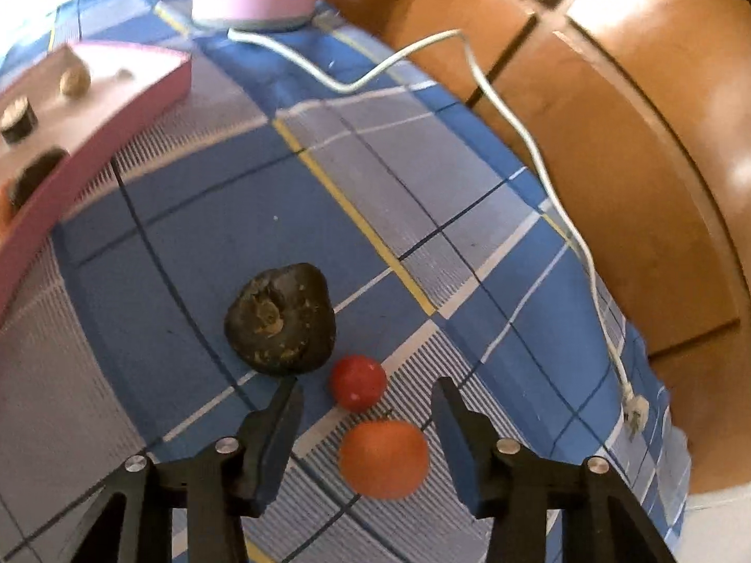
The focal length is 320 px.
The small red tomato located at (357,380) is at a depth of 13 cm.
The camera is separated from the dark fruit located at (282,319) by 12 cm.
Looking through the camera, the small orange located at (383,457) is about 11 cm away.
